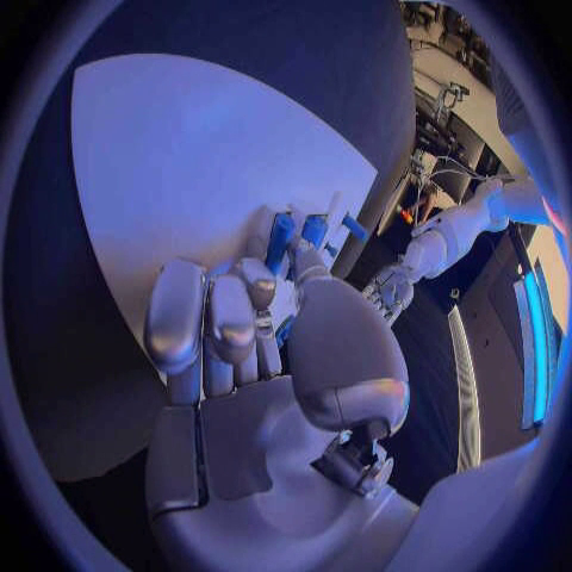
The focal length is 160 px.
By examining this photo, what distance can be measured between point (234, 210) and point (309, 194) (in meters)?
0.087

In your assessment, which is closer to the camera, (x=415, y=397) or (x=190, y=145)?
(x=190, y=145)

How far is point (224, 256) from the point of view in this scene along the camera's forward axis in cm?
12.2

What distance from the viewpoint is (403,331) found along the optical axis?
1.191 meters

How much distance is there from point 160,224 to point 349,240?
1.360 feet

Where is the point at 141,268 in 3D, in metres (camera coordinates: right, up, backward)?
(-0.084, 0.008, -0.074)

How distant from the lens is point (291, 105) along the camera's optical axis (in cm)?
8.5

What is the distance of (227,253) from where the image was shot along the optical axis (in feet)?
0.402

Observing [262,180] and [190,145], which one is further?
[262,180]

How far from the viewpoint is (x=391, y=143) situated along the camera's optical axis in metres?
0.250

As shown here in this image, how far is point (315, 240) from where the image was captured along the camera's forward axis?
0.151 metres

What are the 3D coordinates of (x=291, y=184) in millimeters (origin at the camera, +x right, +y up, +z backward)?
(7, 71, -131)

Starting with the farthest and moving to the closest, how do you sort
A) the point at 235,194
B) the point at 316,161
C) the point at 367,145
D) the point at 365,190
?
the point at 365,190
the point at 367,145
the point at 316,161
the point at 235,194

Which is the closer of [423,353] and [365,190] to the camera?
[365,190]

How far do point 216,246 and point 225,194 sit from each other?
0.104 ft

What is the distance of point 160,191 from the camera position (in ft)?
0.205

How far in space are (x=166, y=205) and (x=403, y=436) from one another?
1.316 meters

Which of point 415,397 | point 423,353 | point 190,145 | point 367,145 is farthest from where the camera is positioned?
point 423,353

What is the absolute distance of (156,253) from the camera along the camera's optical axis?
0.078m

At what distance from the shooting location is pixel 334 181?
177 millimetres

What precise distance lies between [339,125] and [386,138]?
19.6cm

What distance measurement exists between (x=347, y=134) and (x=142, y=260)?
0.689 feet

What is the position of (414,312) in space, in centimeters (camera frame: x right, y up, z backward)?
(144.6, -24.7, -141.5)
